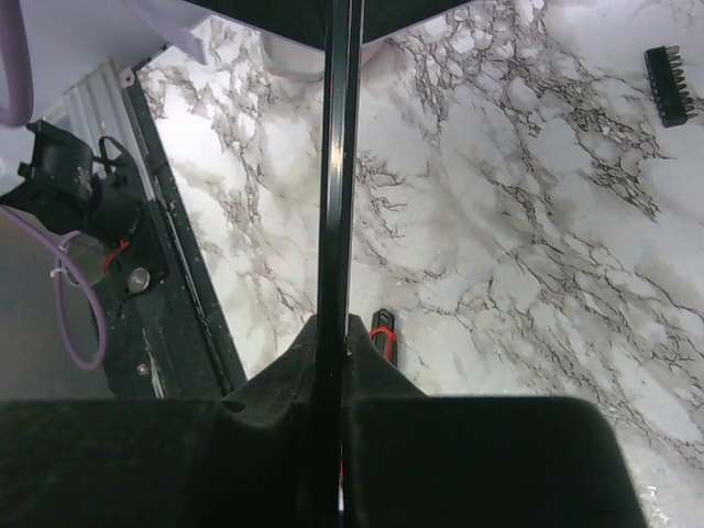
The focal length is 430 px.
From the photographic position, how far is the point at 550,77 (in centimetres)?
40.8

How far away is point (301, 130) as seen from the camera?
48.8 centimetres

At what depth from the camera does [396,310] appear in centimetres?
39.0

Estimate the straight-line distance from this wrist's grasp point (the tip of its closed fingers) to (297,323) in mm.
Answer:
276

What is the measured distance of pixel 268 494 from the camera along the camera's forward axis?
0.06m

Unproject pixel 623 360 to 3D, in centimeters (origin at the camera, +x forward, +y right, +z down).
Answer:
(32.2, 20.2, 7.1)

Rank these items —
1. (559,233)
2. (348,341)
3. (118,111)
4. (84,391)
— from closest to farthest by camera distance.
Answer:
(348,341) < (559,233) < (84,391) < (118,111)

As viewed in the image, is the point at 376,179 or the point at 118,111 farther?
the point at 118,111

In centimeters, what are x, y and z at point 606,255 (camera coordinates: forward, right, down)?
(34.7, 20.4, -0.9)

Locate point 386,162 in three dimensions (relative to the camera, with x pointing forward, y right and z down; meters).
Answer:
(0.439, 0.032, -0.106)

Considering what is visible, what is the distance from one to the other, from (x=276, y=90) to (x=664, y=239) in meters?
0.43

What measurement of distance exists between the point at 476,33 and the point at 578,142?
0.17 m

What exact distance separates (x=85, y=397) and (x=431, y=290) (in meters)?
0.40

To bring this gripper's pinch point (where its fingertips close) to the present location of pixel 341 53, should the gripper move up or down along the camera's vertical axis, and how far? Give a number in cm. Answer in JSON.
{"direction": "up", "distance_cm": 6.3}

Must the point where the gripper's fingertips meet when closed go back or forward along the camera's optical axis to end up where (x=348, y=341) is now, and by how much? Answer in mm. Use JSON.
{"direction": "back", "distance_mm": 35}

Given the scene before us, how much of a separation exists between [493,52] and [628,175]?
0.18 metres

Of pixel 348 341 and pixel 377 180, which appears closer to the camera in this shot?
pixel 348 341

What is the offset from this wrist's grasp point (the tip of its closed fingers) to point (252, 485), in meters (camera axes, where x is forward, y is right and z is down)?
(-0.099, -0.006, 0.006)

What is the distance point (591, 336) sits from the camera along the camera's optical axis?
33.4 centimetres

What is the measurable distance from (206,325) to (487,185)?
1.046 ft

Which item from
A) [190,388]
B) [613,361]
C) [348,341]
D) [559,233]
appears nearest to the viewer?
[348,341]

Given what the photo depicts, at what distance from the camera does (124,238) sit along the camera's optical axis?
50.8 centimetres

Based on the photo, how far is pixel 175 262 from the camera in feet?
1.61

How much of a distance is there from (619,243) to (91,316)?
55.3 cm

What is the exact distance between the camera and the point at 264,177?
0.48 meters

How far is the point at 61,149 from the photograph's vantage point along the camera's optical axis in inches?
16.18

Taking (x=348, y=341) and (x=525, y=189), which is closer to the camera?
(x=348, y=341)
